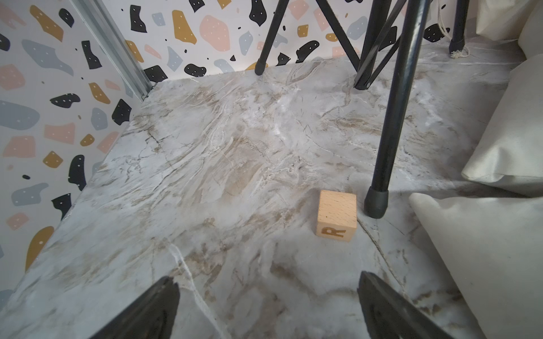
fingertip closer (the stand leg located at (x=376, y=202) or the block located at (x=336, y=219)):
The block.
